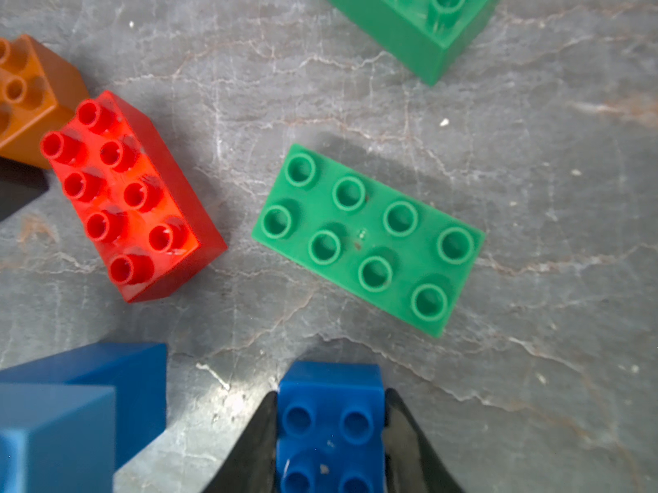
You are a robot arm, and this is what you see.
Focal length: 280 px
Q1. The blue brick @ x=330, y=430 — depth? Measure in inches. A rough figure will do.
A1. 3 inches.

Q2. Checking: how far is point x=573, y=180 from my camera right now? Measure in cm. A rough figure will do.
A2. 9 centimeters.

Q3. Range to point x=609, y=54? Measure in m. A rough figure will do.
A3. 0.09 meters.

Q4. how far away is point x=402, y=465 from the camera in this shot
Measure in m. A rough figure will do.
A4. 0.07 meters.

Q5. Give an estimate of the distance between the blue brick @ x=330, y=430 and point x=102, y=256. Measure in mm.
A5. 91 millimeters.

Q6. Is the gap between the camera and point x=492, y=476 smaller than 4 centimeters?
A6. Nope.

